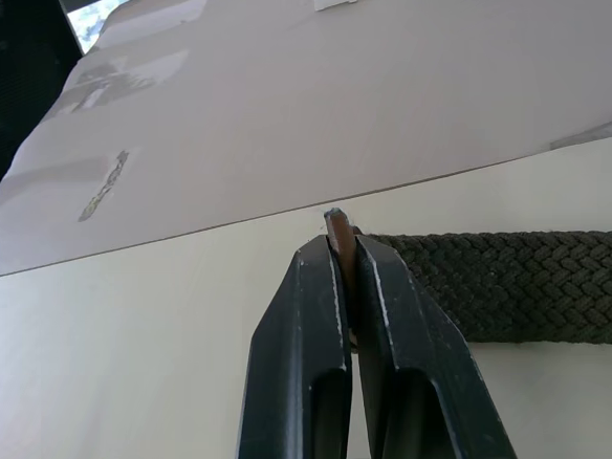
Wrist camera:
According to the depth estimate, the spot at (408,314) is 3 inches from the camera.
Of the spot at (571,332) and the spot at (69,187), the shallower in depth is the spot at (571,332).
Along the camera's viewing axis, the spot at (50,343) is 8 inches out.
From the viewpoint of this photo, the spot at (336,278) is 3 inches away.
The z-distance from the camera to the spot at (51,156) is 14 inches.
